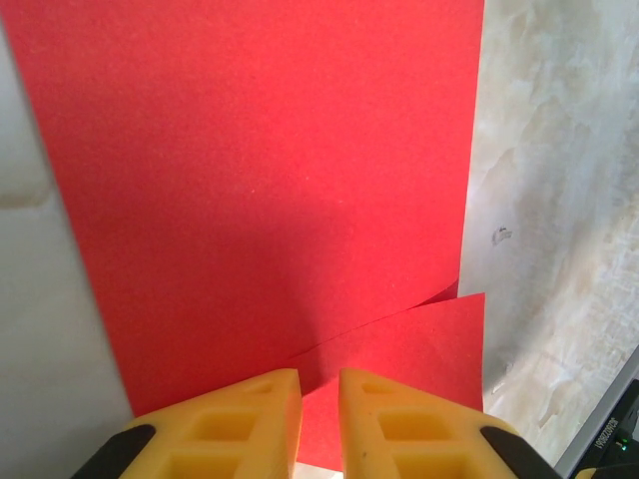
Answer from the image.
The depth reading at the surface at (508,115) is 12.7 centimeters.
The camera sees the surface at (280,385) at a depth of 7.9 centimeters.
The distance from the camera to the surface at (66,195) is 5.6 centimeters.
